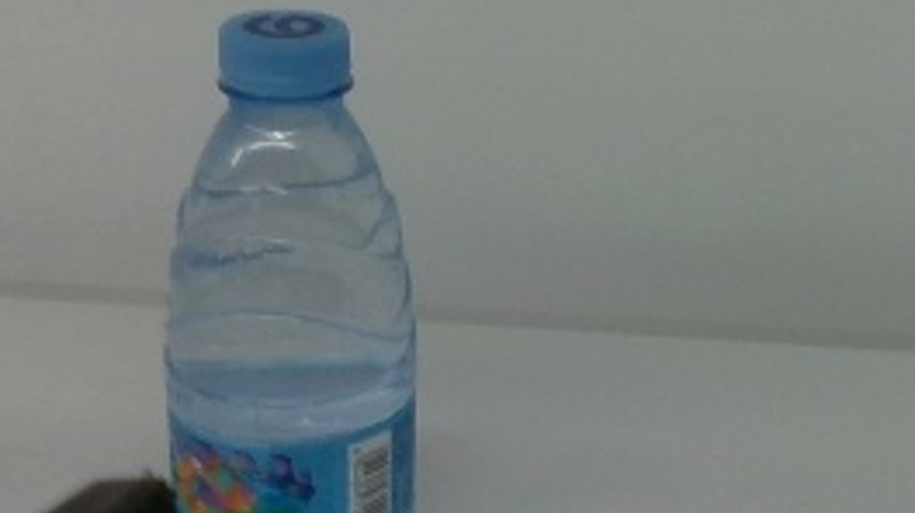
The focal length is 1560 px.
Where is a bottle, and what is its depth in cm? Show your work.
Pixel: (285, 289)
Edges: (168, 318), (414, 318)
Size in pixels = 414 - 168 = 246 px
Real size ≈ 6.6 cm
Distance = focal length · real size / size in pixels = 1560 · 6.6 / 246 = 41.9 cm
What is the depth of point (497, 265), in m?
0.68
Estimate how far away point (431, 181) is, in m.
0.67
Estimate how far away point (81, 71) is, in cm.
64.7
